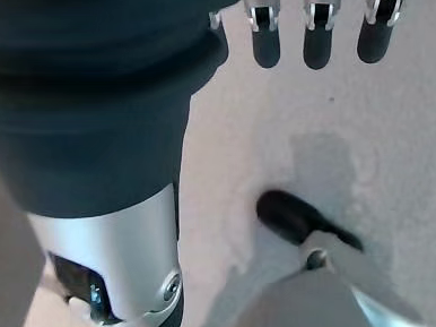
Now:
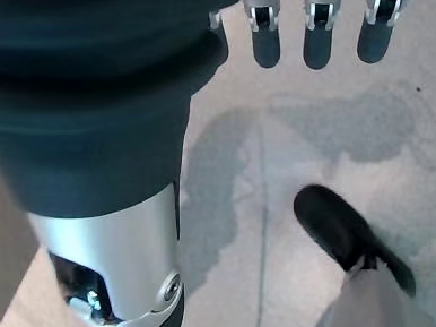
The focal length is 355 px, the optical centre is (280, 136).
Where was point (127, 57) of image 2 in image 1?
on the gripper
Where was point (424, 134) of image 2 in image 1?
[341, 130]
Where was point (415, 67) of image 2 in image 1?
[323, 82]
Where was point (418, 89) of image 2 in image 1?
[329, 98]
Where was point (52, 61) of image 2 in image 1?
on the gripper
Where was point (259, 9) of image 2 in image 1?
on the gripper
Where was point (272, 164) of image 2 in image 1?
[230, 183]
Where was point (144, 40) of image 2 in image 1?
on the gripper
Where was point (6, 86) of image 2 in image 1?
on the gripper
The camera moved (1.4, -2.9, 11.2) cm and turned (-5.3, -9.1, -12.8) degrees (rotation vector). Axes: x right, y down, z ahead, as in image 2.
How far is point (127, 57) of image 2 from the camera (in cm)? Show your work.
In image 1: it moves with the camera, so can't triangulate
Depth by eye ≈ 6.6 cm
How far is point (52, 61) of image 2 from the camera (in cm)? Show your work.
In image 1: it moves with the camera, so can't triangulate
Depth by eye ≈ 6.1 cm
